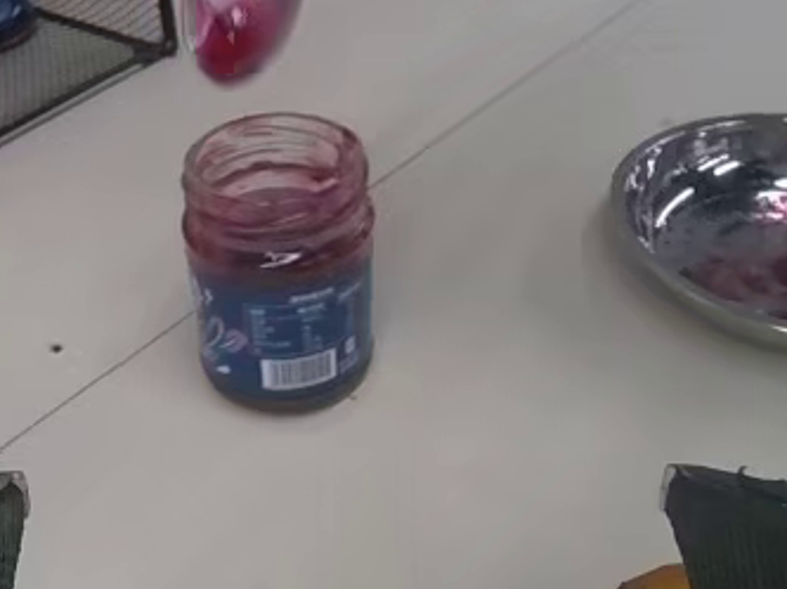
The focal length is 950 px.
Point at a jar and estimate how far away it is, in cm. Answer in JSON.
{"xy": [280, 218], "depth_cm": 26.1}
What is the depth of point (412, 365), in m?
0.324
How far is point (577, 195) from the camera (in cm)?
39.1
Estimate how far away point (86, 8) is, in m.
0.555
